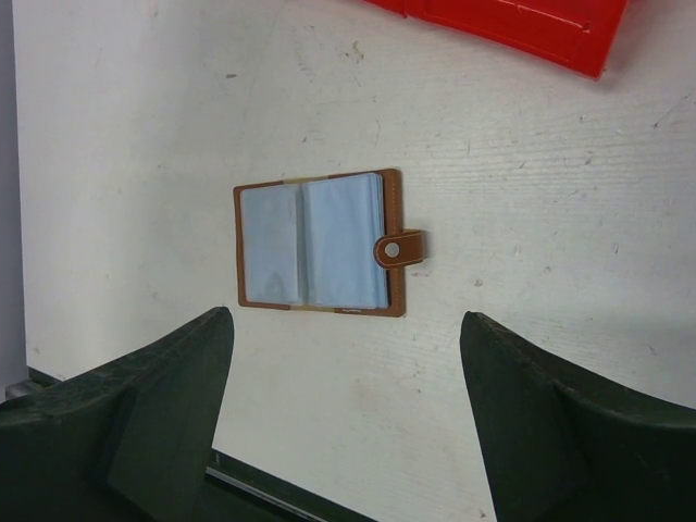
1. If the red three-compartment tray near (563, 29) were slid straight up to the top edge of the photo, would it still be in the left half?
Options: yes | no
no
2. After flipping this image so top swaps with bottom, is the red three-compartment tray near (563, 29) on the left or right?
Options: right | left
right
